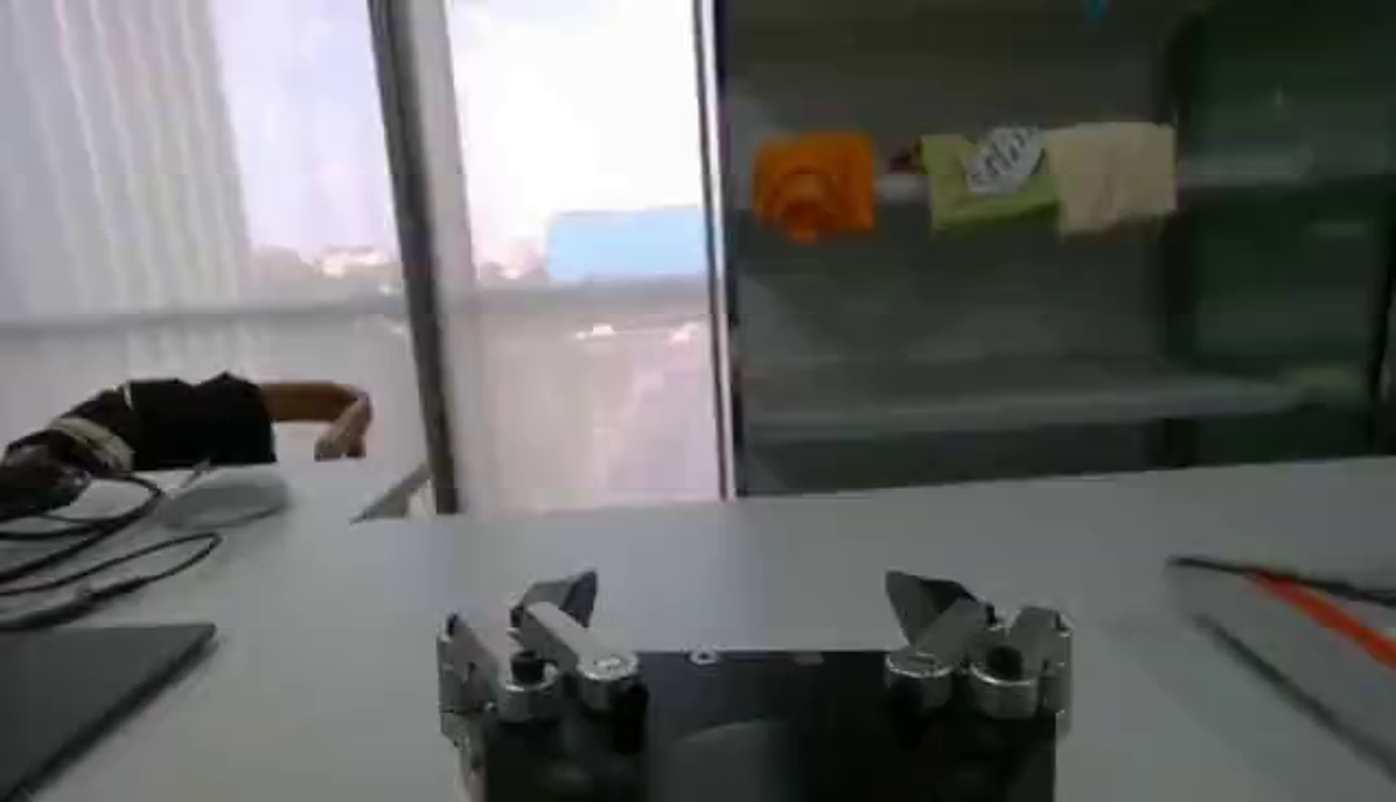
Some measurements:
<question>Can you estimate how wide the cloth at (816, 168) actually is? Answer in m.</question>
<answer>Best guess: 0.179 metres.</answer>
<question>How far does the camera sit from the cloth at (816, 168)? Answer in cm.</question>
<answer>Around 106.1 centimetres.</answer>
